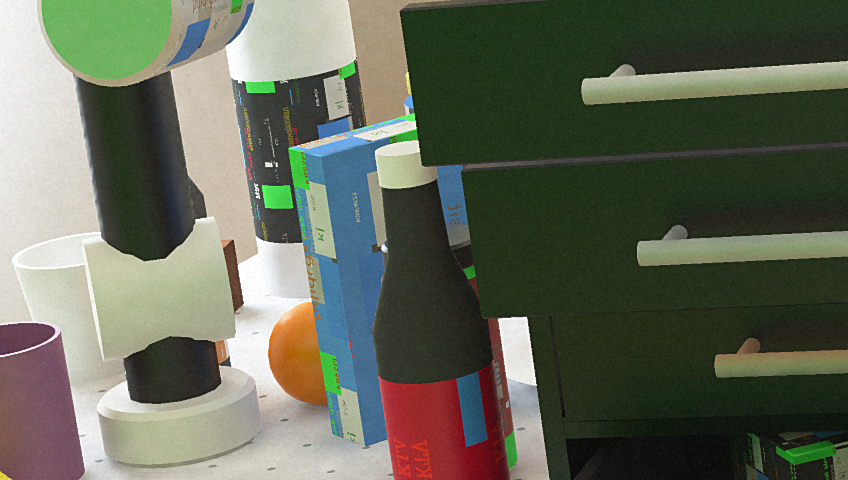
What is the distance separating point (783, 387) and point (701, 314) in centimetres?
5.3

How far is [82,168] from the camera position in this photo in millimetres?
2915

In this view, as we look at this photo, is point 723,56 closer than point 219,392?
Yes

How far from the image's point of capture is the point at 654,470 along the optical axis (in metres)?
1.791

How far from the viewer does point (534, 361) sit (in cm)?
169.3

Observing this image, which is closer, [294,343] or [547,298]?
[547,298]

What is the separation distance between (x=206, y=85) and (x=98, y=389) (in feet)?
2.955

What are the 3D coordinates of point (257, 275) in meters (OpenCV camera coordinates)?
(-0.119, 0.025, 2.433)

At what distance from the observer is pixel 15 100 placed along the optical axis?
2.832 metres

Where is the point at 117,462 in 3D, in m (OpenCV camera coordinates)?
(-0.185, 0.134, 2.051)

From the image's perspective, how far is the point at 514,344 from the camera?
2121 millimetres

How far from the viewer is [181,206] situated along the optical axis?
2022mm

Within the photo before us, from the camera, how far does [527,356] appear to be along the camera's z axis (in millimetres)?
2105

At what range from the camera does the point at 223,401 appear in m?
2.030

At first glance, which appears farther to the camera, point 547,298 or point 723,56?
point 547,298

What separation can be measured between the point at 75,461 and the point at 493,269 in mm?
538

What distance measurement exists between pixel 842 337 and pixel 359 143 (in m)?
0.443
